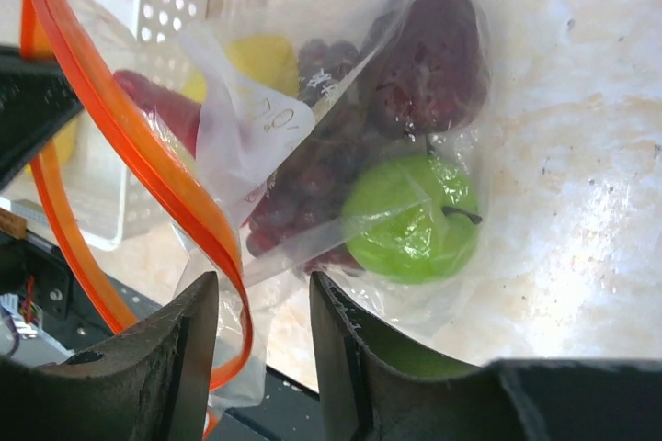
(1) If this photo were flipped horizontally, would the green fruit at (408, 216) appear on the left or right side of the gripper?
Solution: left
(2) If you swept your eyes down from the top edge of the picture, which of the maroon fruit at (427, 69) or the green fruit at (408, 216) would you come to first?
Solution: the maroon fruit
